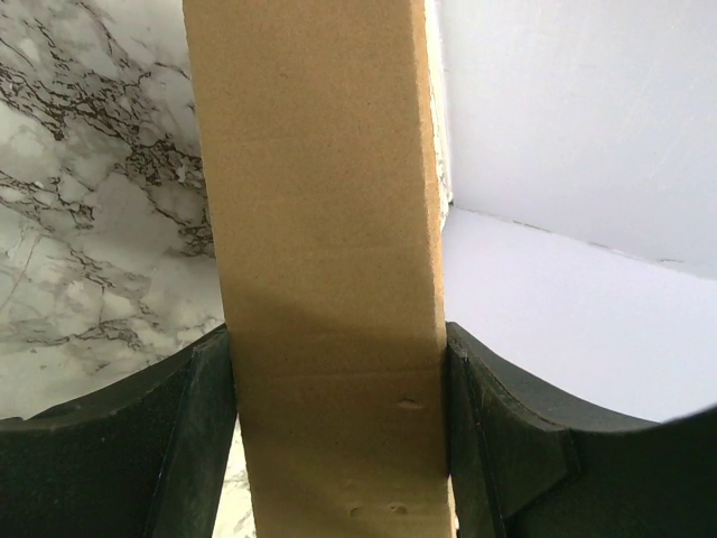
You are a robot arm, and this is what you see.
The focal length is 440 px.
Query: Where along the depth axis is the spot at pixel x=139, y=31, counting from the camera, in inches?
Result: 7.6 in
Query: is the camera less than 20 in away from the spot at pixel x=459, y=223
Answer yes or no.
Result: no
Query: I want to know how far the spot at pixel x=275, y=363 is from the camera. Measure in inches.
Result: 4.7 in
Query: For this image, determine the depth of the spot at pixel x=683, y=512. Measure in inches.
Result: 1.6 in
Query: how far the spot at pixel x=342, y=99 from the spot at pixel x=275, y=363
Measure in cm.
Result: 7.1 cm
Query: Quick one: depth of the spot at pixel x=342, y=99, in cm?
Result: 10.7 cm
